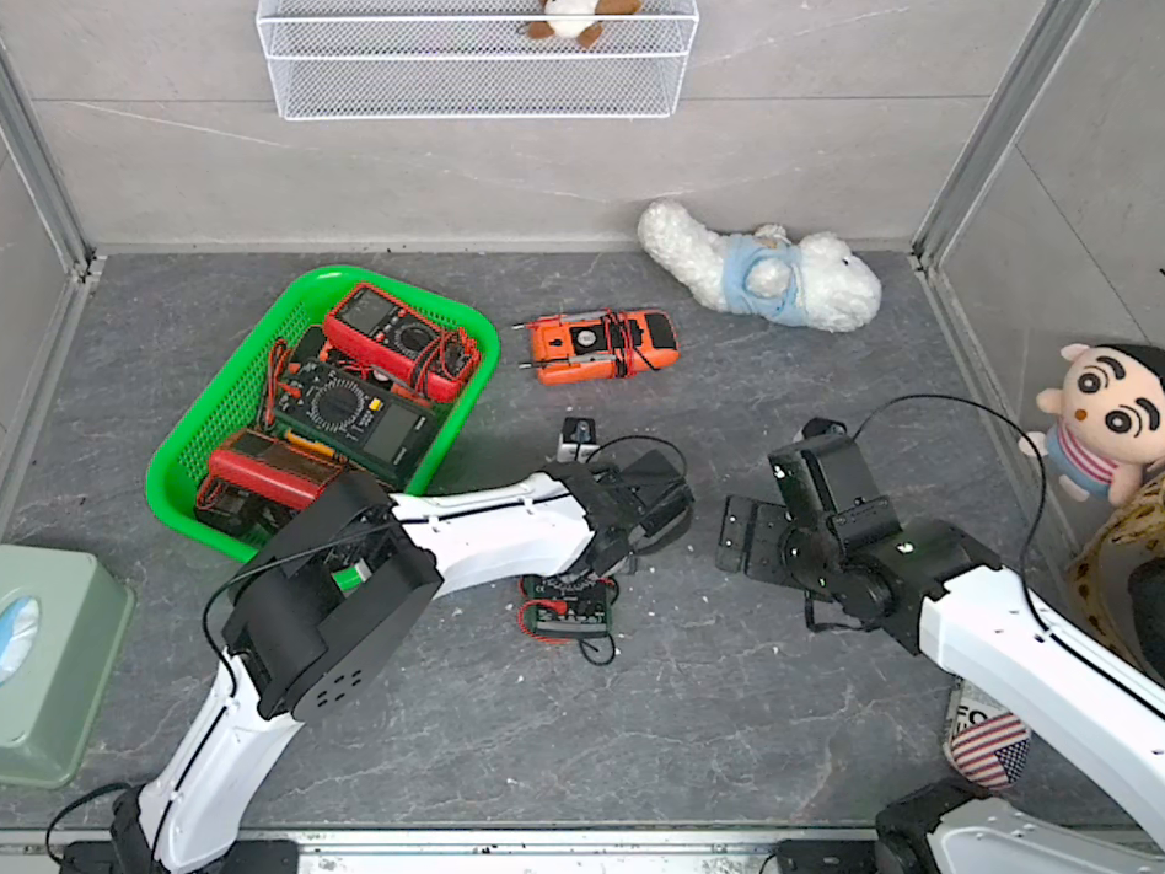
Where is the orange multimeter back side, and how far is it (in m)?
(580, 348), 1.076 m
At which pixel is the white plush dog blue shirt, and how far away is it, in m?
(737, 274), 1.085 m
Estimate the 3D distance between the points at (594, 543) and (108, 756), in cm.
51.1
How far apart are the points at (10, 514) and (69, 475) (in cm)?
7.4
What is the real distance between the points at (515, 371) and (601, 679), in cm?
37.1
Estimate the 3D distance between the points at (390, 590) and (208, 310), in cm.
73.0
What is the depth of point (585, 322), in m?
1.089
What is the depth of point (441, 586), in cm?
52.6
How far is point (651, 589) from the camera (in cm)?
92.4
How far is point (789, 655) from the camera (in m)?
0.880
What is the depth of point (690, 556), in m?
0.944
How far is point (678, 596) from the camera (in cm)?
92.1
